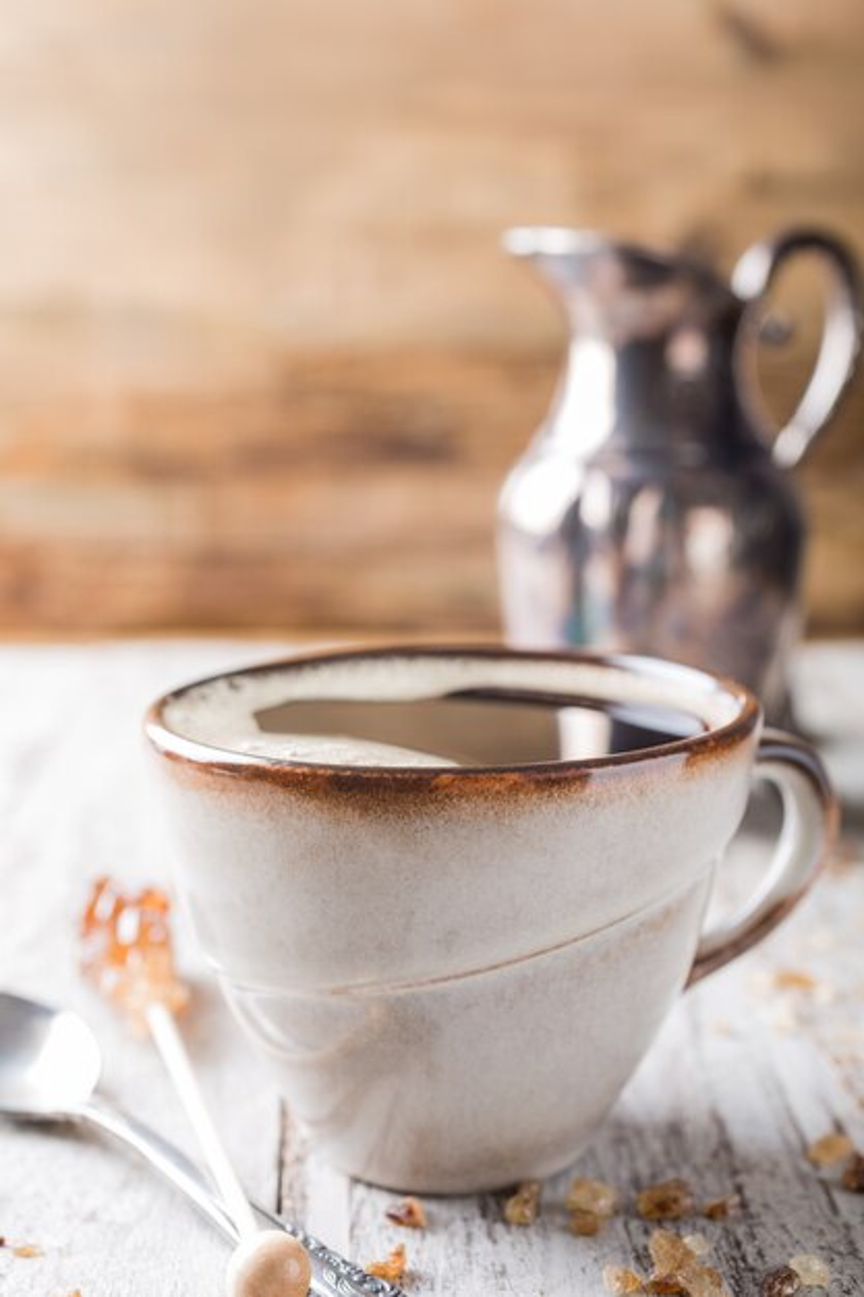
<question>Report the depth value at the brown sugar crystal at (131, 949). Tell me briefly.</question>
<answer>Looks like 0.467 m.</answer>
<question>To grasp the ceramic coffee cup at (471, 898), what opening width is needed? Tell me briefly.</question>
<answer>Close to 0.092 m.</answer>
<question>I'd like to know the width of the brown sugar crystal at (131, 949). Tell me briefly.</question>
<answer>0.017 m or so.</answer>
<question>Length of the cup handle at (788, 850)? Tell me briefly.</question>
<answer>Maybe 0.042 m.</answer>
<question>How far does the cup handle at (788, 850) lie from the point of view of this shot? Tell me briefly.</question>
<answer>I'd say 0.415 m.</answer>
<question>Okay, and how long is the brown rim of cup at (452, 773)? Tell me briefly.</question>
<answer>That's around 0.087 m.</answer>
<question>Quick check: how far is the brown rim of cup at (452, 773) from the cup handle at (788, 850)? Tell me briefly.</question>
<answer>It comes to 0.083 m.</answer>
